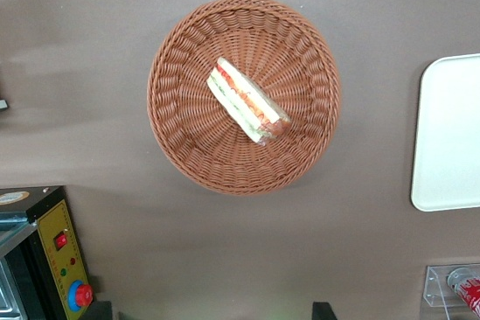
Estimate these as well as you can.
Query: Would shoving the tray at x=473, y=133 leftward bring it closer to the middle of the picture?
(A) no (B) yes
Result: B
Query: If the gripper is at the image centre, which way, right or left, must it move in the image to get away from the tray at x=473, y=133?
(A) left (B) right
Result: A
